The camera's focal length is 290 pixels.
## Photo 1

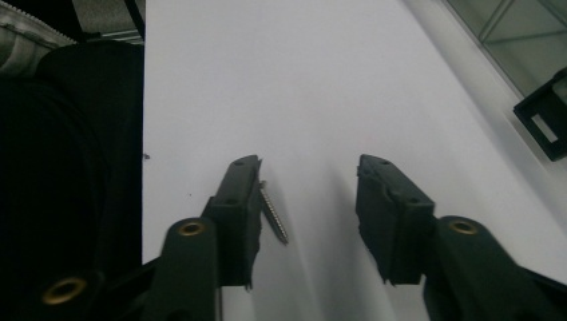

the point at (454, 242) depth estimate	0.058m
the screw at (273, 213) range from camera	0.110m
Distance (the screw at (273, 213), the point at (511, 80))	0.130m
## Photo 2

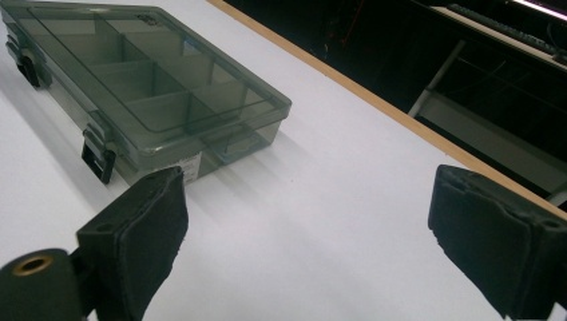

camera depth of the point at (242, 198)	0.213m
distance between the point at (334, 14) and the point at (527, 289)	2.060m
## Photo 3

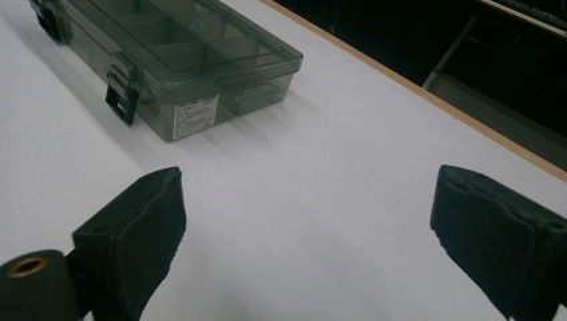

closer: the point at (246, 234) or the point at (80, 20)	the point at (246, 234)
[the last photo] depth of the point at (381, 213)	0.208m
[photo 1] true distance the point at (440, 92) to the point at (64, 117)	0.228m
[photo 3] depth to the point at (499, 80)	1.482m
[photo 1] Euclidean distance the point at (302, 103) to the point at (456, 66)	0.083m
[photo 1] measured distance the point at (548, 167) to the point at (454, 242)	0.097m
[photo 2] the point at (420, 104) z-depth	1.583m
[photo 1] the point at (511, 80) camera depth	0.138m
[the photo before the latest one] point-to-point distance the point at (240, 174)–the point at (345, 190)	0.094m
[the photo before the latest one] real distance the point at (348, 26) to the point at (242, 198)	2.007m
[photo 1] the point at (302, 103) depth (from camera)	0.137m
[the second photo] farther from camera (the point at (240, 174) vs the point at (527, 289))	the point at (240, 174)
